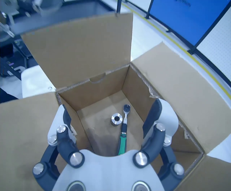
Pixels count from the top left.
Q: In terms of distance to the camera, which is greater: the spot at pixel (x=134, y=10) or the wrench located at (x=124, y=124)?
A: Farther: the spot at pixel (x=134, y=10)
Q: In terms of distance to the camera, which is greater: the spot at pixel (x=114, y=73) or the spot at pixel (x=56, y=80)?
A: Farther: the spot at pixel (x=114, y=73)
Q: In terms of distance to the camera, which is greater: the spot at pixel (x=100, y=93) or the spot at pixel (x=184, y=31)?
A: Farther: the spot at pixel (x=184, y=31)
